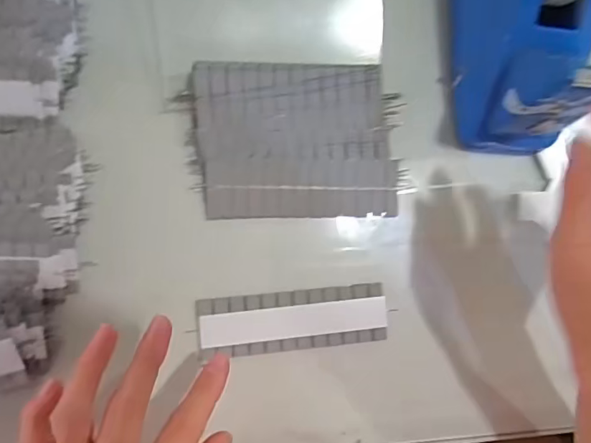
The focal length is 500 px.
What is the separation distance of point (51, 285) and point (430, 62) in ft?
0.990

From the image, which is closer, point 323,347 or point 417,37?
point 323,347

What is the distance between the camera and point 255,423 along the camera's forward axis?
326mm

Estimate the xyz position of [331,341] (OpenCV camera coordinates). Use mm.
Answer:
(24, 81, 335)

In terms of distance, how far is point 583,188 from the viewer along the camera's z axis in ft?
0.797

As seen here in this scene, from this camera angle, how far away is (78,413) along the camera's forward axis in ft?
0.790

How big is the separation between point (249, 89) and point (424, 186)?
0.140 meters

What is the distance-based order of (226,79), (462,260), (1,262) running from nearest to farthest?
1. (1,262)
2. (226,79)
3. (462,260)

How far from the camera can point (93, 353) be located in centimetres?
24.4

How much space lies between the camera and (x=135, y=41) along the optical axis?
0.334m

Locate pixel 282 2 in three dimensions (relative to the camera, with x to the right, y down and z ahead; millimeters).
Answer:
(-10, -158, 359)

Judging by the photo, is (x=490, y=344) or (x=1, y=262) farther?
(x=490, y=344)

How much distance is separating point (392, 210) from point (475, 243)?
0.069m

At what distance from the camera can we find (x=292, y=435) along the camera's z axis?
33.0cm

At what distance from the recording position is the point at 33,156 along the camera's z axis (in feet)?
1.006

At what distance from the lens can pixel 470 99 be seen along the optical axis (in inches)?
13.70

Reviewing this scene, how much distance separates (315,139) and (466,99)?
0.367ft

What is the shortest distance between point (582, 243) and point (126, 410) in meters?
0.236

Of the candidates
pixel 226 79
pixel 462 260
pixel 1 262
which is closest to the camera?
pixel 1 262

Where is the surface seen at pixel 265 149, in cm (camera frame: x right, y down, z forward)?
(-2.0, -4.8, 33.4)

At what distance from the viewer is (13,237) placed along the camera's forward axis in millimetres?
295

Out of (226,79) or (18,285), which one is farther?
(226,79)

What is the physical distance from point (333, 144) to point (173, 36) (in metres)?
0.133
